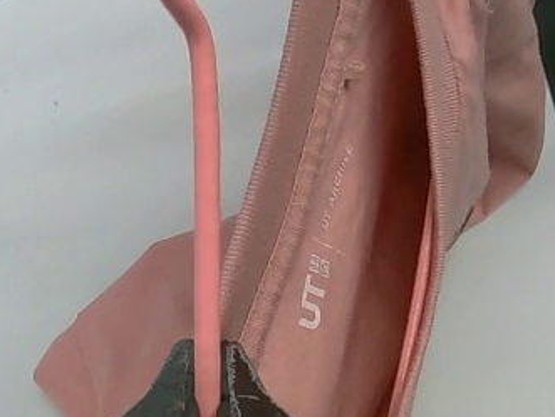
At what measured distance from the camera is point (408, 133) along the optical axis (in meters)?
0.21

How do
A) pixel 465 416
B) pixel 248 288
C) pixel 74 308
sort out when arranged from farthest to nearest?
pixel 74 308 → pixel 465 416 → pixel 248 288

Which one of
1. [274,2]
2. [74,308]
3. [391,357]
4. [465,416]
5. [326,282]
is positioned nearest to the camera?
[326,282]

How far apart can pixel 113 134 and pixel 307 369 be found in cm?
39.5

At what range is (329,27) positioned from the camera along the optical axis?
180mm

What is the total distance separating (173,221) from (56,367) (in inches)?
5.39

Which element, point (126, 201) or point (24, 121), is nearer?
point (126, 201)

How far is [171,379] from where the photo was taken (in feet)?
0.37

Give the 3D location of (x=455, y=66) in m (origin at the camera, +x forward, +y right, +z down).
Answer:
(0.213, 0.054, -0.043)

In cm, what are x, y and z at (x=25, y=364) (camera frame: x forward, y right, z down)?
(46.2, -18.7, 11.5)

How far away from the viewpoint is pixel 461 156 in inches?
8.67

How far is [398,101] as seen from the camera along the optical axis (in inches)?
8.15

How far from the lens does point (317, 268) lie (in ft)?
0.62

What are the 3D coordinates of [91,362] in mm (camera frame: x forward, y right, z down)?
(442, -130, 108)

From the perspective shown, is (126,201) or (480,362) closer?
(480,362)

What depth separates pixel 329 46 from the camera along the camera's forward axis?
0.18m

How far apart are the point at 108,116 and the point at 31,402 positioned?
9.50 inches

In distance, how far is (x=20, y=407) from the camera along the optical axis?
0.45 meters

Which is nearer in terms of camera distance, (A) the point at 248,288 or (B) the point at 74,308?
(A) the point at 248,288

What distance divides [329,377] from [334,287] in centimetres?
2.7

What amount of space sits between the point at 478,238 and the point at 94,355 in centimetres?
26.8

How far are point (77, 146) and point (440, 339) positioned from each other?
0.33 metres

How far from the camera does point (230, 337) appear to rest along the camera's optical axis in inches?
6.24
